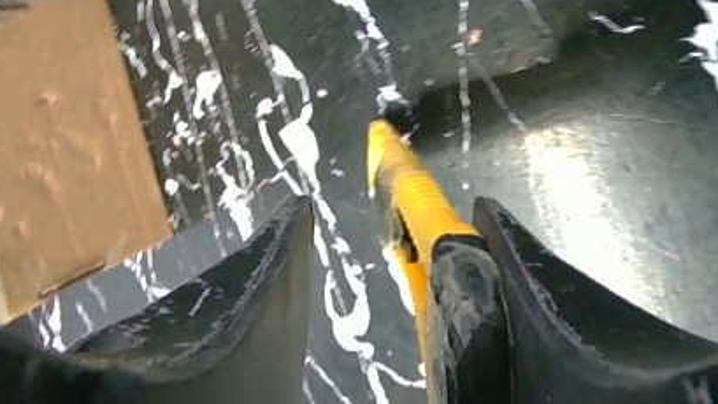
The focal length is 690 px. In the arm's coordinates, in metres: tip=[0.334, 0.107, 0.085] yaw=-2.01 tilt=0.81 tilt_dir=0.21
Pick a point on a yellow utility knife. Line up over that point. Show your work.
Yellow utility knife: pixel (452, 271)
Where the gripper would land: (406, 214)
Gap right in the picture ≈ 0.027 m
Gap up in the picture ≈ 0.005 m (as if seen from straight overhead; perspective puts the point's pixel below the landing spot)
Picture right, in the arm's axes = (cos(yaw), sin(yaw)) = (cos(-2.01), sin(-2.01)) = (-0.425, -0.905)
Picture up, in the arm's axes = (-sin(yaw), cos(yaw)) = (0.905, -0.425)
Move = gap right × picture right + gap up × picture up = 0.027 × (-0.425, -0.905) + 0.005 × (0.905, -0.425) = (-0.007, -0.027) m
New position = tip + move = (0.334, 0.107) + (-0.007, -0.027) = (0.327, 0.080) m
Length of the move = √((-0.007)² + (-0.027)²) = 0.028 m
Lined up to begin with (within 0.02 m)? 0.028 ≥ 0.02, so no
